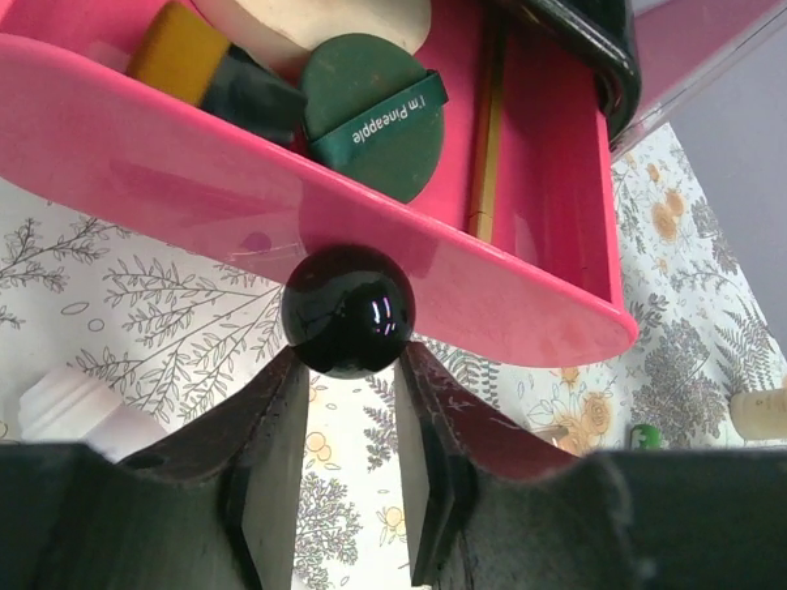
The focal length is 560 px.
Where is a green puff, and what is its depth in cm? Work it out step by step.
Pixel: (364, 77)
Edges: (301, 77), (441, 144)
Apparent size = √((441 - 301)² + (144 - 77)²) = 155 px
Real size ≈ 4.6 cm
Depth = focal length × real size / apparent size = 560 × 4.6 / 155 = 16.6 cm
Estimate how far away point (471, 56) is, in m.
0.220
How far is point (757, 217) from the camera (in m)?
0.638
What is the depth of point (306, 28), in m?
0.160
